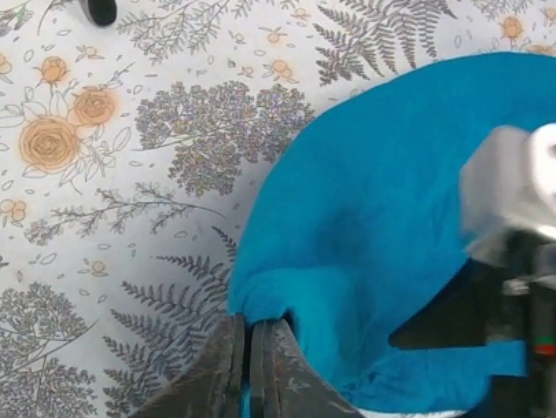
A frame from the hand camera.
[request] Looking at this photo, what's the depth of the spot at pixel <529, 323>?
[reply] 219 mm, roughly.
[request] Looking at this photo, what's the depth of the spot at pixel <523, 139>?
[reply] 188 mm, roughly.
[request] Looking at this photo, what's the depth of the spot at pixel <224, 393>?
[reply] 89 mm, roughly.
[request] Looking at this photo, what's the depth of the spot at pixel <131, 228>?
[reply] 398 mm, roughly.
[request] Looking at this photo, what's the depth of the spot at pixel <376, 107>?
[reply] 378 mm, roughly.
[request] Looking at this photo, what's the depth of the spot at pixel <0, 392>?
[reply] 350 mm, roughly.
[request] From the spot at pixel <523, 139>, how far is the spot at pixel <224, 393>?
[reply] Somewhere around 140 mm.
